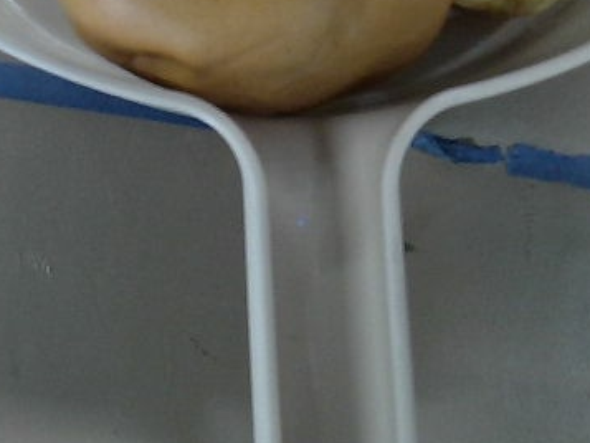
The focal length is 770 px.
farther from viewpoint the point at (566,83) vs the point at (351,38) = The point at (566,83)
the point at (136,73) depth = 0.163 metres
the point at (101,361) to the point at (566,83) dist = 0.159 metres
